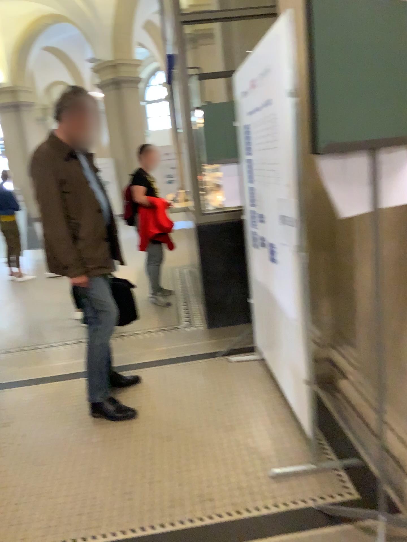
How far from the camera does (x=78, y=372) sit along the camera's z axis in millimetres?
3393

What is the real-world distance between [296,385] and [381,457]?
521 mm

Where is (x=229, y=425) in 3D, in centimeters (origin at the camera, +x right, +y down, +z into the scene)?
(14, 87, 250)

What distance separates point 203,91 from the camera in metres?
3.27

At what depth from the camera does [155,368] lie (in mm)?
3334

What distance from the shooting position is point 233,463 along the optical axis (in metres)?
2.18

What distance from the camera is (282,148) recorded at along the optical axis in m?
1.88

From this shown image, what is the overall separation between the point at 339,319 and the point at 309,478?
983 millimetres

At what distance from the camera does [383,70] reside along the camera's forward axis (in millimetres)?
1267

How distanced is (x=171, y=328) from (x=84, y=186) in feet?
6.23

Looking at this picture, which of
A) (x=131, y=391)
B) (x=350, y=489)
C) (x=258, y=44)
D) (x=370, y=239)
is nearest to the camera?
(x=370, y=239)

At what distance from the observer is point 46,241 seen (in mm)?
2559

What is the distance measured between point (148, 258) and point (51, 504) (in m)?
3.05

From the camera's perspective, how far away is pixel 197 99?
3.41 metres

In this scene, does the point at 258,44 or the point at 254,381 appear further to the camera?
the point at 254,381

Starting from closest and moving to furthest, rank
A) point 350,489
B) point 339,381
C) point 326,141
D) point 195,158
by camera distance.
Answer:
point 326,141 < point 350,489 < point 339,381 < point 195,158

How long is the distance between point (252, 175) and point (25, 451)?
200 cm

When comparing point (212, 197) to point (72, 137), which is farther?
point (212, 197)

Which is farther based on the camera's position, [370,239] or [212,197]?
[212,197]

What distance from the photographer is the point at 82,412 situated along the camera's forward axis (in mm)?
2805

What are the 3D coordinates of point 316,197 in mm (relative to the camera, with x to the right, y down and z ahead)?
(660, -430, 2662)

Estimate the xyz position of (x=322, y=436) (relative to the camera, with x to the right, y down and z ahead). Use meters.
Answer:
(0.61, 0.87, 2.34)

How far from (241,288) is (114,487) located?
2.13 meters
